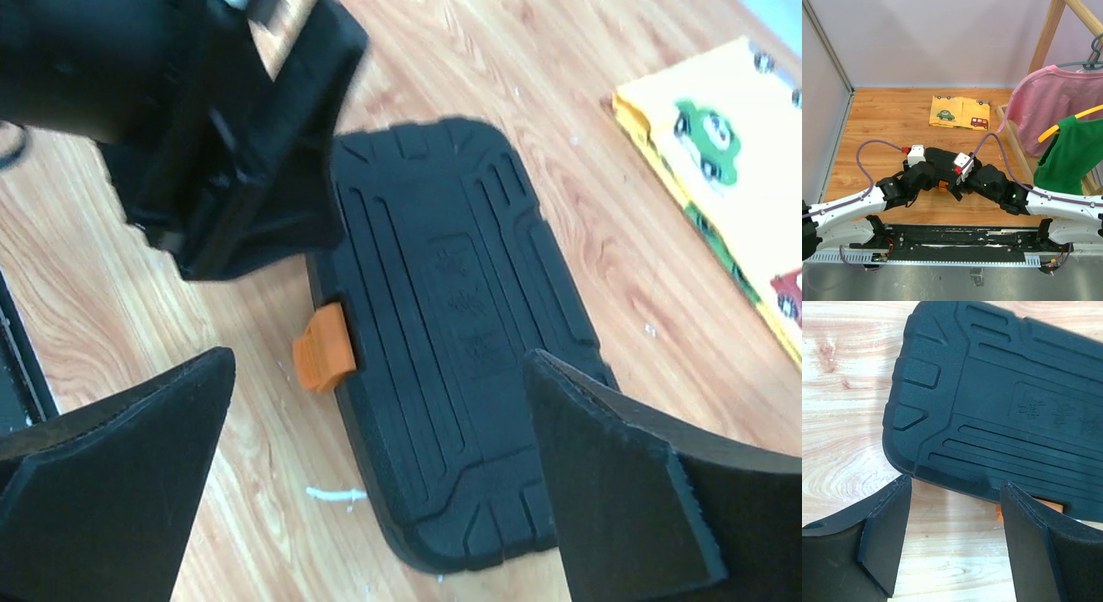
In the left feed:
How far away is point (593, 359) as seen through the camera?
0.257 metres

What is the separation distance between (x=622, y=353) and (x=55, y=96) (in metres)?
0.335

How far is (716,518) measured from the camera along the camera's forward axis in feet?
0.201

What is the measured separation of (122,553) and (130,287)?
24.4 centimetres

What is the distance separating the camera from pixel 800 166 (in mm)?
409

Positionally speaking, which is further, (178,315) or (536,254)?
(178,315)

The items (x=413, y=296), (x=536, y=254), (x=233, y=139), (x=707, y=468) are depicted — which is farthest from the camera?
(x=536, y=254)

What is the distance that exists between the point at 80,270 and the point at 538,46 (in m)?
0.409

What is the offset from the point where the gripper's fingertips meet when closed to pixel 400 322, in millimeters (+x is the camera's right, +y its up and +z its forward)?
(8, 7, 98)

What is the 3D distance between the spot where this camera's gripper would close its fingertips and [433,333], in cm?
10.2

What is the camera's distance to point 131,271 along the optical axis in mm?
304

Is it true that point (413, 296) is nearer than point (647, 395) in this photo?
Yes

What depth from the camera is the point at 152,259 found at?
0.309 meters

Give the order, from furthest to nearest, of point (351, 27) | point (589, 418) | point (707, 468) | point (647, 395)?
point (647, 395)
point (351, 27)
point (589, 418)
point (707, 468)

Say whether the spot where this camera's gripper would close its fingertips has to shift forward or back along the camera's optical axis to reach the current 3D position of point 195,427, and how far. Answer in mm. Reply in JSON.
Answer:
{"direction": "back", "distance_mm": 26}

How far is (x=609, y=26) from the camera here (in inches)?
18.14

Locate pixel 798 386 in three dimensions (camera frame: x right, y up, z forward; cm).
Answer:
(28.9, -6.3, 34.7)

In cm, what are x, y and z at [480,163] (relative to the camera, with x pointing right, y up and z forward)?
(5.0, 8.1, 29.3)

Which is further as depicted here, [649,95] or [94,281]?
[649,95]

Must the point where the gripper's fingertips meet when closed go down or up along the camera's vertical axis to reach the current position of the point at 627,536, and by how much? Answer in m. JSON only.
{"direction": "down", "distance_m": 0.022}

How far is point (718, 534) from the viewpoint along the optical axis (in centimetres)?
6.1

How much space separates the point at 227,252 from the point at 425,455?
0.419 ft

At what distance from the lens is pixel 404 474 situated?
8.67 inches

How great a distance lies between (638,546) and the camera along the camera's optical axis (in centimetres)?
8.1

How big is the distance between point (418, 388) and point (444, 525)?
0.204ft

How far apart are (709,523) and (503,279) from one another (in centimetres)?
20.8

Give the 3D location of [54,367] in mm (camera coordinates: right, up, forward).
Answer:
(-197, -40, 277)
